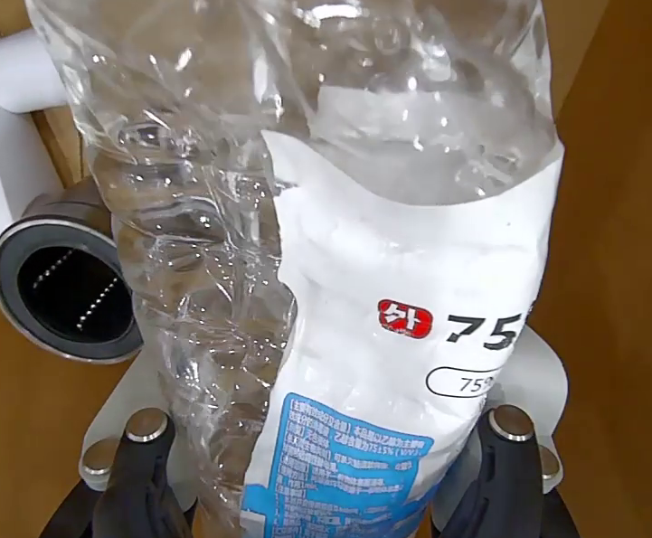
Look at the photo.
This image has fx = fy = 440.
Input: How far away from the viewer does the spot at (189, 399) sit in inches? Roughly is fine.
Output: 3 inches
Input: How far does the spot at (335, 533) lie from the point of view of this shot in inches? Roughly is fine.
Output: 3 inches
Input: Give an estimate of the distance between the spot at (516, 142) and the spot at (335, 533). Report lengths in inches. Roughly is fine.
Output: 3 inches
Input: Does the spot at (573, 155) sit beyond the 4 inches mark from the camera? Answer yes or no.
Output: yes
Input: What is the Euclidean distance between the spot at (448, 205) and the spot at (126, 500) in inches? Roughly is fine.
Output: 3 inches
Input: Check: the spot at (123, 104) nearer than 5 inches to camera? Answer yes or no.
Output: yes
